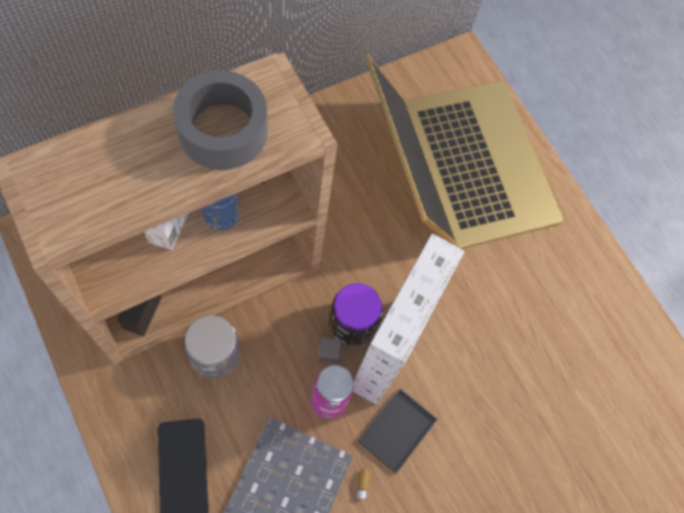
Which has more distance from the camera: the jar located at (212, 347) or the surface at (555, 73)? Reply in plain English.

Of the two, the surface at (555, 73) and the jar located at (212, 347), the farther is the surface at (555, 73).

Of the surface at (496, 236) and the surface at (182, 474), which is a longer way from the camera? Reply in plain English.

Between the surface at (496, 236) and the surface at (182, 474), the one lying at greater depth is the surface at (496, 236).

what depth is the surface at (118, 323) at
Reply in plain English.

The camera depth at the surface at (118, 323) is 1258 millimeters.

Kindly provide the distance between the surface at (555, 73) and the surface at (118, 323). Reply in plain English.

A string stretched from the surface at (555, 73) to the surface at (118, 323) would measure 1834 millimeters.

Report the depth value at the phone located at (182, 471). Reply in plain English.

The z-distance from the camera to the phone located at (182, 471) is 1186 millimeters.

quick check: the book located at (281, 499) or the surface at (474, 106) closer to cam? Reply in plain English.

Of the two, the book located at (281, 499) and the surface at (474, 106), the one nearest the camera is the book located at (281, 499).

